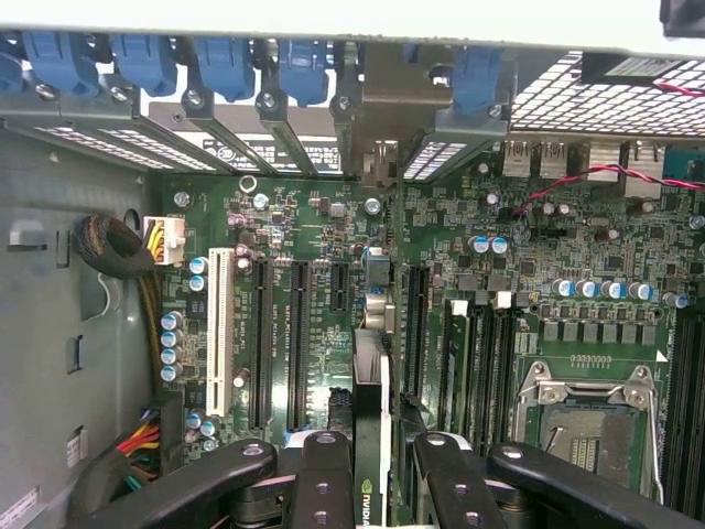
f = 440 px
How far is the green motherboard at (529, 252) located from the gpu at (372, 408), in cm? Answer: 14.0 cm.
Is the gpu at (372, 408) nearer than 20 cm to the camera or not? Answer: Yes.
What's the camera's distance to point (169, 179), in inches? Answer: 8.9 in.
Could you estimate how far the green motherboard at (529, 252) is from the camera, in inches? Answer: 9.0 in.
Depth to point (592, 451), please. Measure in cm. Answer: 23.3 cm.
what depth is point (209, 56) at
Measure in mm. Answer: 103 mm.
